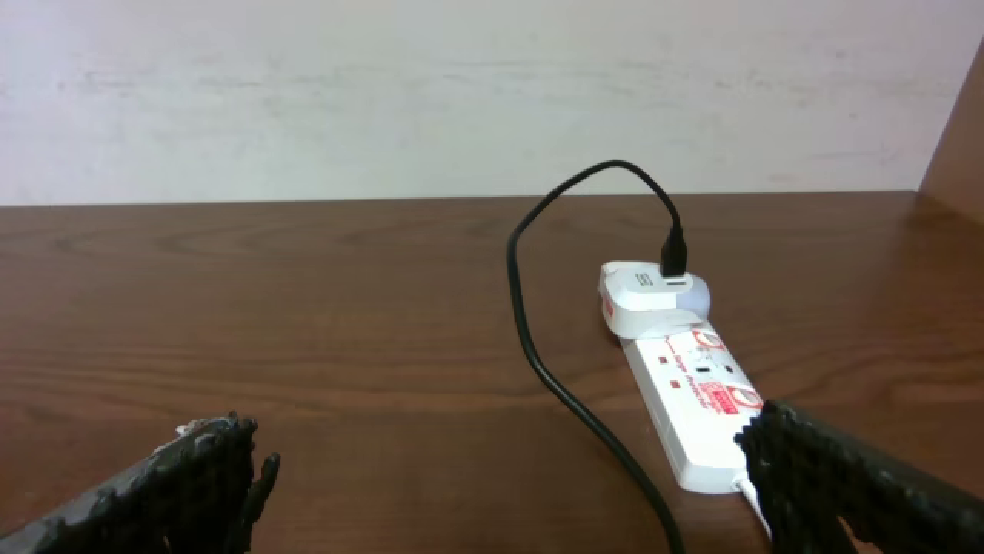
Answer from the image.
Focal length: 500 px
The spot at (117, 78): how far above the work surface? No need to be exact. Approx. 15 centimetres.
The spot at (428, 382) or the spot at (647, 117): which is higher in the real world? The spot at (647, 117).
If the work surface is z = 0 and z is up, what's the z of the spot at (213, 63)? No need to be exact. Approx. 16 centimetres.
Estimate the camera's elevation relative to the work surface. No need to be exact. Approx. 24 centimetres.
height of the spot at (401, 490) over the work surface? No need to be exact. Approx. 0 centimetres.
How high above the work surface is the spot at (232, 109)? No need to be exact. Approx. 11 centimetres.
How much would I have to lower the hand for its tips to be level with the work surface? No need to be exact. Approx. 16 centimetres.
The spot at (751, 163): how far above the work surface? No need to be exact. Approx. 4 centimetres.
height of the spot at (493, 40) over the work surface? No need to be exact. Approx. 18 centimetres.
